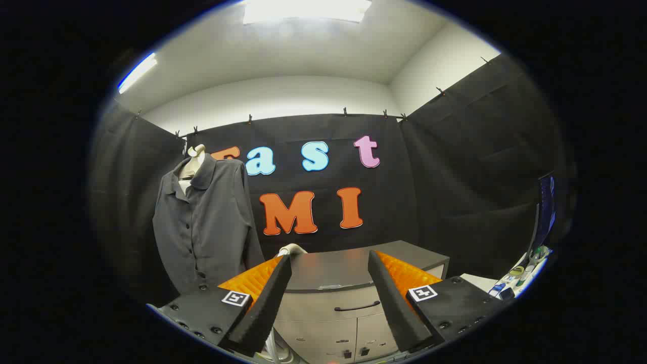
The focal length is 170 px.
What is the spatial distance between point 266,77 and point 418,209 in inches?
105.15

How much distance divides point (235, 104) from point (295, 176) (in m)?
1.45

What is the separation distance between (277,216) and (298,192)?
254mm

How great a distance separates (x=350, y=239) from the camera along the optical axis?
1164mm

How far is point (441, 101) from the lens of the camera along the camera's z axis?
0.90 meters

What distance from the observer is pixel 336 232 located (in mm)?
1164

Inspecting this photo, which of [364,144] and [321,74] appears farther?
[321,74]

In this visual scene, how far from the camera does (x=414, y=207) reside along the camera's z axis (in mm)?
1244

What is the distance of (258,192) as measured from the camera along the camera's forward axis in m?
1.15

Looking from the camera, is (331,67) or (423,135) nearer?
(423,135)

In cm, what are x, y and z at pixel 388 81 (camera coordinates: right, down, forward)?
(99.1, -201.7, 203.1)

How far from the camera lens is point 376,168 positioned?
4.165ft

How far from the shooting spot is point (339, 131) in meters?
1.30

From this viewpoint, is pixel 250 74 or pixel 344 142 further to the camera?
pixel 250 74

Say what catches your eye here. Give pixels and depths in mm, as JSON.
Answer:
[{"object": "dark handle", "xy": [357, 306], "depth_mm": 307}, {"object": "pale mannequin form", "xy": [194, 158], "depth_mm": 481}]

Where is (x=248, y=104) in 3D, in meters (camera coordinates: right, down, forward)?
(-0.958, -1.154, 1.578)

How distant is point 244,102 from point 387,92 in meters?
2.06

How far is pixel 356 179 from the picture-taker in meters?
1.23
